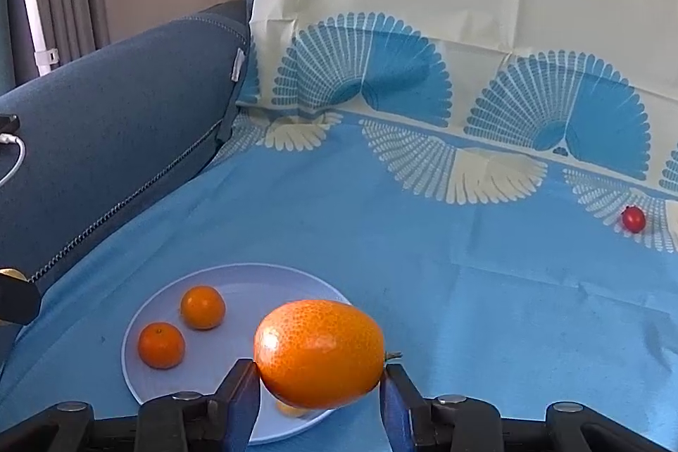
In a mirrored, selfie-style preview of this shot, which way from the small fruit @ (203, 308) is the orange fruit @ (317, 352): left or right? Left
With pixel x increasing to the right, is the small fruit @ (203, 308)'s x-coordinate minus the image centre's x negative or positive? Negative
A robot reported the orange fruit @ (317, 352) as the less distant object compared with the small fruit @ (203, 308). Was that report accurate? Yes
